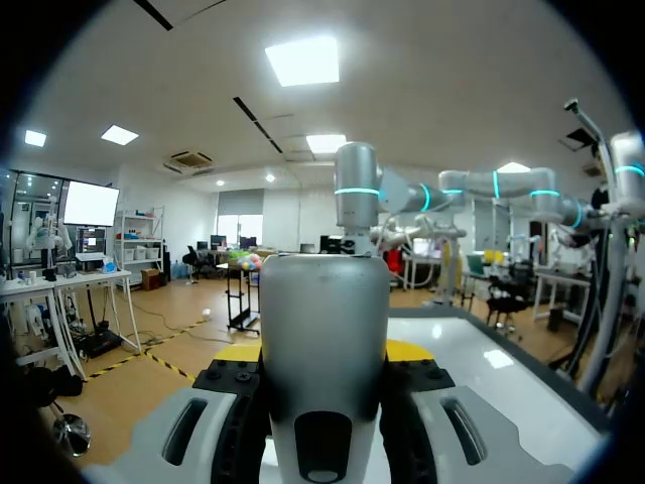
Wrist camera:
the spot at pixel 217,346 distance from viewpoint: 173cm
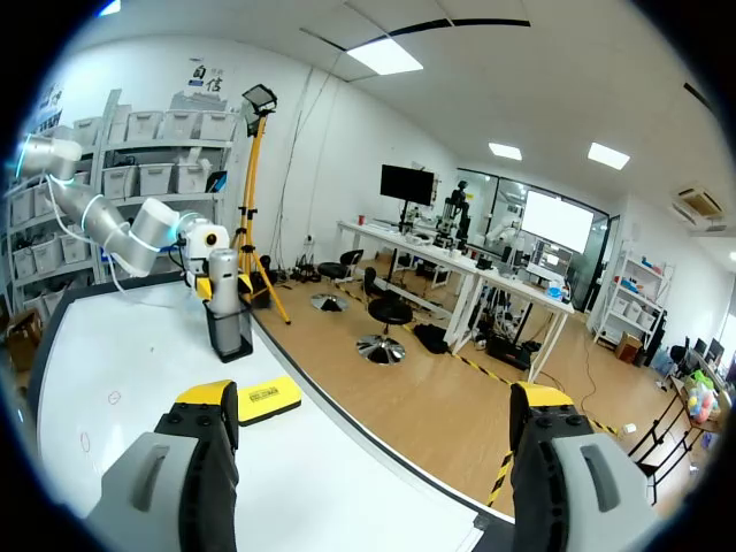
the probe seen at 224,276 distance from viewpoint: 32cm
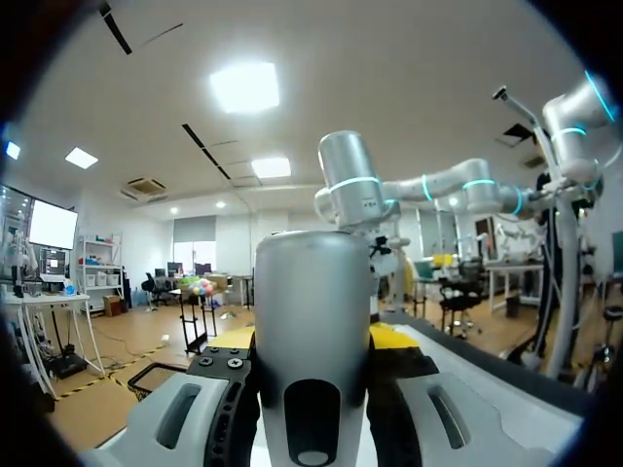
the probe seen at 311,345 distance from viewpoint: 7cm
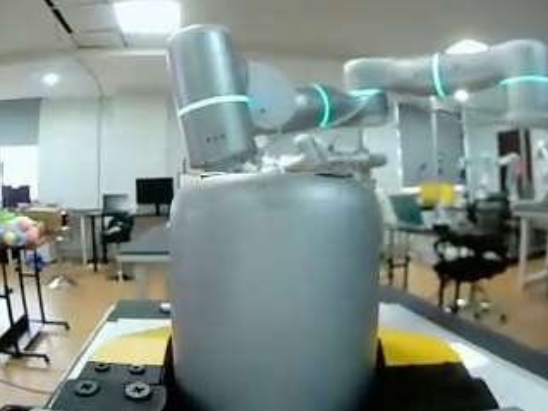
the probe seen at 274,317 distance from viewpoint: 7cm
